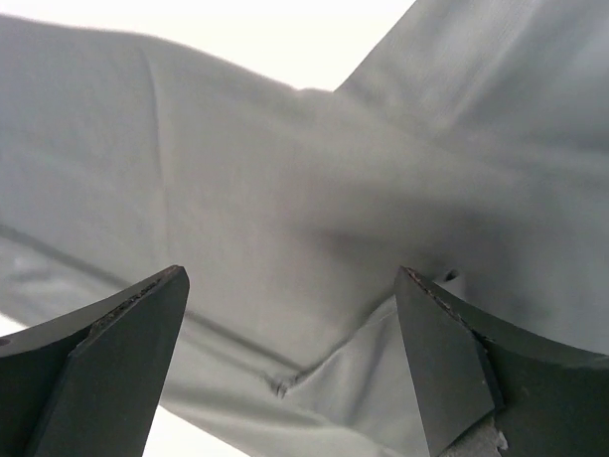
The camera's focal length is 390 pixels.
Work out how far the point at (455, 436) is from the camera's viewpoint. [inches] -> 3.6in
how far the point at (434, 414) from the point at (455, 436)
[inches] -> 0.6in
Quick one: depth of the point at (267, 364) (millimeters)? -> 288mm
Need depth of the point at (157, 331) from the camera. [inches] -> 4.7in
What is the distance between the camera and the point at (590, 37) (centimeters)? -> 14.7cm
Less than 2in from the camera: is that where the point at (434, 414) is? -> no
